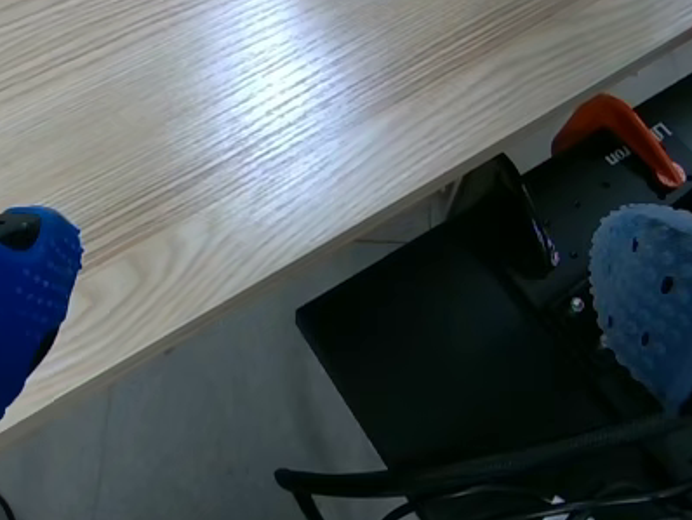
In the real scene, the black stand @ <468, 336> and the orange clamp @ <607, 119> are separated by 21.7cm, point to point.
From where the picture was taken, the orange clamp @ <607, 119> is about 56.1cm away.
The distance from the camera to the black stand @ <468, 336> is 49.7cm.
The spot at <465, 214> is more remote from the camera than the spot at <129, 232> by 27.5cm.
The depth of the spot at <353, 174> is 27.4cm.
The depth of the spot at <395, 190> is 27.3cm.
